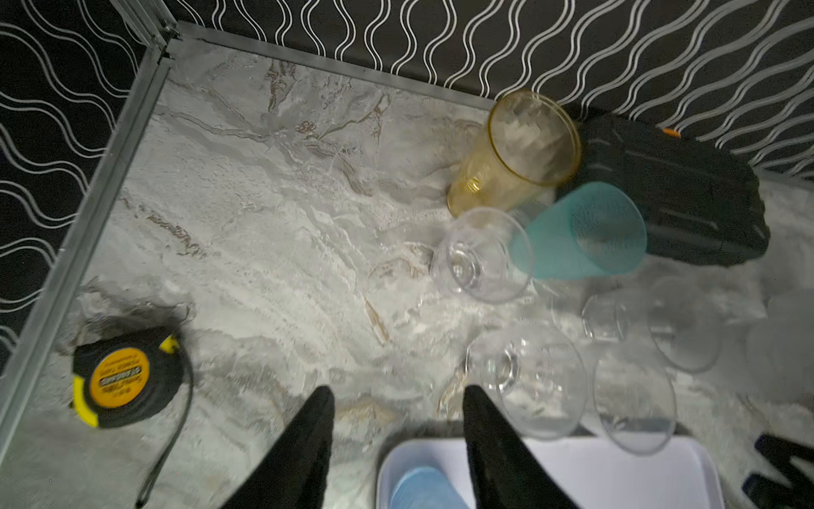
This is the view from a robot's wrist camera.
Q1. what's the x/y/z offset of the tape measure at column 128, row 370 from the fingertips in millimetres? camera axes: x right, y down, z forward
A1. (-225, 50, 140)

